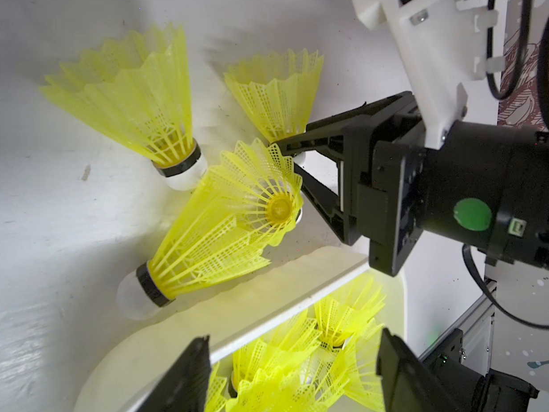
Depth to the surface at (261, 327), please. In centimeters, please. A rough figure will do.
16 centimeters.
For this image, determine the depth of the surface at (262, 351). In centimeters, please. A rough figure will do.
Estimated at 19 centimeters.
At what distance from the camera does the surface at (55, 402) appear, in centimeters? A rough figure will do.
It's about 17 centimeters away.
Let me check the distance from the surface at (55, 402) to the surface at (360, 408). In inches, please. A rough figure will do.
About 9 inches, straight-line.
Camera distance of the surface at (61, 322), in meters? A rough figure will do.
That's 0.16 meters.
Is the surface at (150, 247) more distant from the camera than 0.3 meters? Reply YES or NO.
NO
